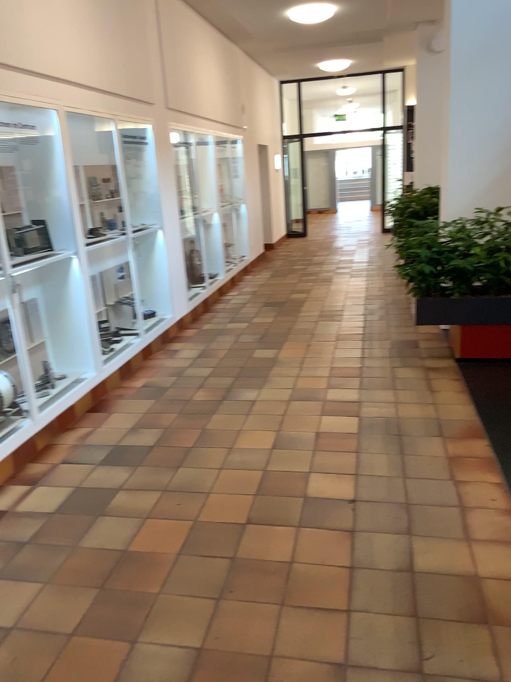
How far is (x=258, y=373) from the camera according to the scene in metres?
4.70

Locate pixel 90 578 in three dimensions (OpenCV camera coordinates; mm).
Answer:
(-696, 1039, 2406)

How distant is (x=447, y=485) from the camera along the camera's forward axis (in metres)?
2.91

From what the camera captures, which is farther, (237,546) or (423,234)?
(423,234)

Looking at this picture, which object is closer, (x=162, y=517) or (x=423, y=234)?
(x=162, y=517)

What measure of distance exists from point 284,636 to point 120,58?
4.45m

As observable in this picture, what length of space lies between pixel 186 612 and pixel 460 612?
103 centimetres

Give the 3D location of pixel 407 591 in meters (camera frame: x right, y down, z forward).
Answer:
(0.60, 1.01, 2.21)

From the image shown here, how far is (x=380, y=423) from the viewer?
3.64 m

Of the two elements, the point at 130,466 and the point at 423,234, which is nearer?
the point at 130,466

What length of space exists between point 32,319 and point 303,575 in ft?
9.19

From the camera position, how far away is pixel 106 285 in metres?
4.84

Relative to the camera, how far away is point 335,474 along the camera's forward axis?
121 inches

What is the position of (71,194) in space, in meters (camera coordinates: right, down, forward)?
(-1.35, -1.03, 4.18)

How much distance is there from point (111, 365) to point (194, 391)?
83 cm

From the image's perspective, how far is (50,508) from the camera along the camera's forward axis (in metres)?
2.94

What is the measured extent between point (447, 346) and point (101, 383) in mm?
2950

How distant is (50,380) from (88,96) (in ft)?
6.97

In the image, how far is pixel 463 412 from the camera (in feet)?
12.3

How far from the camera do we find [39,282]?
4332mm

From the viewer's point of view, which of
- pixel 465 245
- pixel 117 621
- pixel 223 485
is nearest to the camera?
pixel 117 621

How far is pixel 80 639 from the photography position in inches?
82.3

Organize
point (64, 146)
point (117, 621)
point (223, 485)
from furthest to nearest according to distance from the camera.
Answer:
point (64, 146), point (223, 485), point (117, 621)
